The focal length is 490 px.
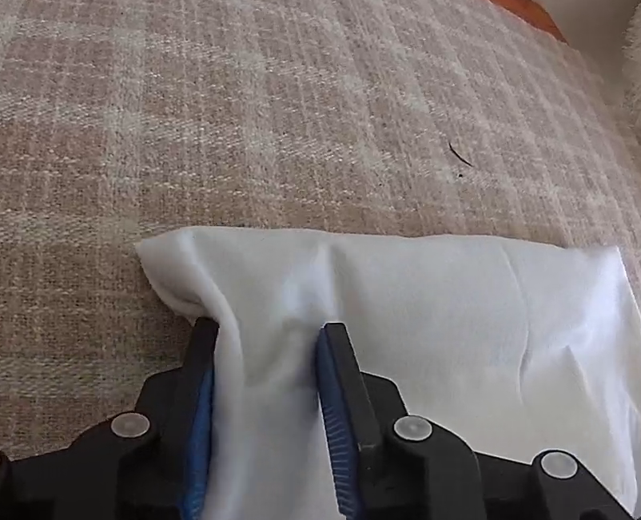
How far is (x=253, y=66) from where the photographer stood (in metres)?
0.18

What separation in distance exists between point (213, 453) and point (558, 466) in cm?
6.9

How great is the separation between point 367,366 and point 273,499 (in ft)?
0.15

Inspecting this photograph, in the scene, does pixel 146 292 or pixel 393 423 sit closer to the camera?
pixel 393 423

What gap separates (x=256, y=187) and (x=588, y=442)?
167mm

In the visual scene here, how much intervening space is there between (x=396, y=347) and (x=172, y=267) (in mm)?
67

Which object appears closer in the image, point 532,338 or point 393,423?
point 393,423

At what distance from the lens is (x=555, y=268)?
18.9cm

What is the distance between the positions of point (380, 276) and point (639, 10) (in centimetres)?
52.8

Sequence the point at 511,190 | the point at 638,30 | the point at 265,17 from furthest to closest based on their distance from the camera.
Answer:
the point at 638,30 > the point at 511,190 > the point at 265,17

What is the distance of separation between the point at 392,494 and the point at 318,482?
0.147ft

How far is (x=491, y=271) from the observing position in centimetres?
16.6

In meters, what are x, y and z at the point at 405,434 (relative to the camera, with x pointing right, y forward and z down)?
(0.015, 0.081, 0.030)

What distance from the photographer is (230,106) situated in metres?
0.16

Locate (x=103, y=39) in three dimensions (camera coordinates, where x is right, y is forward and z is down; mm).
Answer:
(-74, 146, -76)

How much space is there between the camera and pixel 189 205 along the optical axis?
140 mm

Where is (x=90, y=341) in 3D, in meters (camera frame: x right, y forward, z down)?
(-0.055, 0.110, 0.021)

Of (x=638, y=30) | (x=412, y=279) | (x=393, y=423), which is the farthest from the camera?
(x=638, y=30)

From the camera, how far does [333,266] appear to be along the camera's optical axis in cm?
13.6

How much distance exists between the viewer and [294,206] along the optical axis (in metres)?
0.16

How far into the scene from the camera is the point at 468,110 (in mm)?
248

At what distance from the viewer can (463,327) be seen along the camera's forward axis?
15.3cm

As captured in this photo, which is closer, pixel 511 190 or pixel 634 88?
pixel 511 190
